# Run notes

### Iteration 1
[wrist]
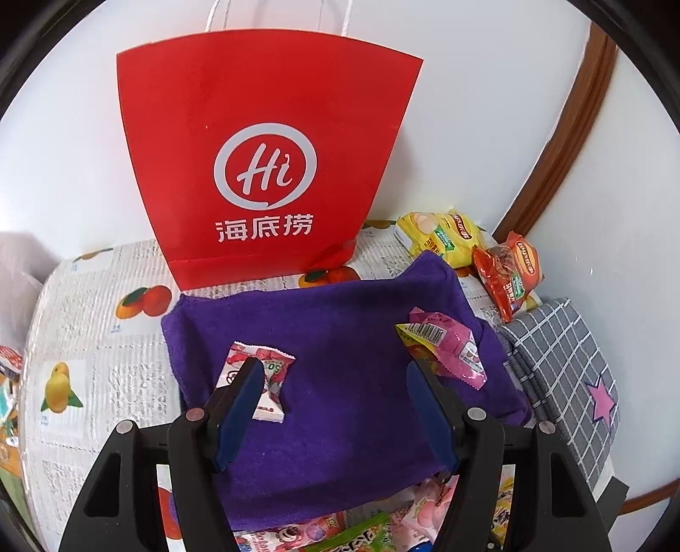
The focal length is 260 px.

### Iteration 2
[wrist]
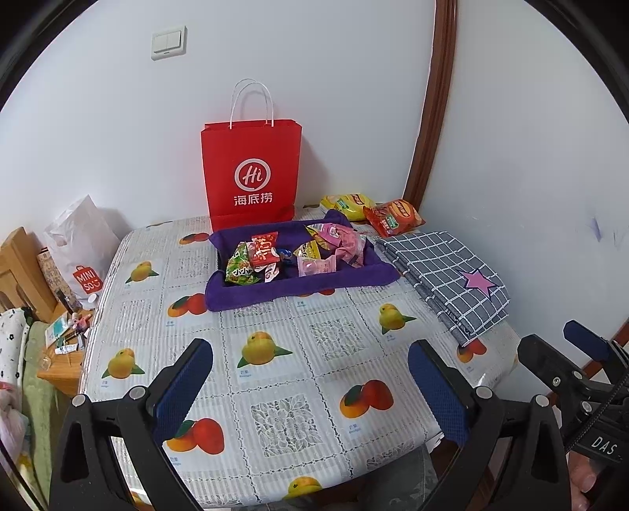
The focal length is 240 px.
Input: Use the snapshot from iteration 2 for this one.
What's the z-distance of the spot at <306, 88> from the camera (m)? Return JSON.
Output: {"value_m": 0.499}
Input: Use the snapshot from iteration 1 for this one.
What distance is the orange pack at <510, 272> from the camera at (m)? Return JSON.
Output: {"value_m": 0.338}
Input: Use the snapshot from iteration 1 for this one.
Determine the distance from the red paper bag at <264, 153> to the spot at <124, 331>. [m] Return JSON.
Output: {"value_m": 0.248}
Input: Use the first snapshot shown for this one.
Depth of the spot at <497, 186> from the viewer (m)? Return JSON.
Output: {"value_m": 0.446}
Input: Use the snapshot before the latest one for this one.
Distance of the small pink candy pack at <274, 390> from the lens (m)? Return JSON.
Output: {"value_m": 0.220}
